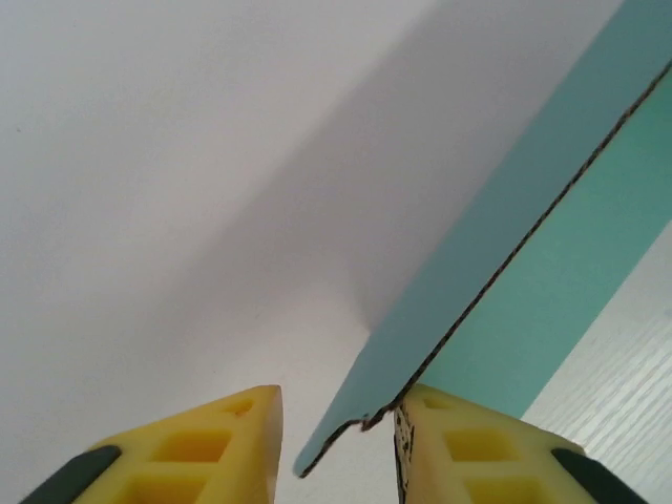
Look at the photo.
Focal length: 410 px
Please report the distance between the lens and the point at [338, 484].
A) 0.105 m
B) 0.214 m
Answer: B)
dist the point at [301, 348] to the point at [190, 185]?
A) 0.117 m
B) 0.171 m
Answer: A)
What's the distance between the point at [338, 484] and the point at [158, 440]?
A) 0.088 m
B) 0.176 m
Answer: B)
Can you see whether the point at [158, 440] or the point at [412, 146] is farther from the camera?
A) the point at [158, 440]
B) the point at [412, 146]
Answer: B)
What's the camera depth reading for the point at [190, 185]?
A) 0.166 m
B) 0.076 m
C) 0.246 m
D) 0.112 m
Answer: C)
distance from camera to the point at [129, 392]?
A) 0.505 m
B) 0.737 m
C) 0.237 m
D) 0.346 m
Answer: C)
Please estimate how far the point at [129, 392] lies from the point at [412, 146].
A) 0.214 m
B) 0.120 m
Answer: A)
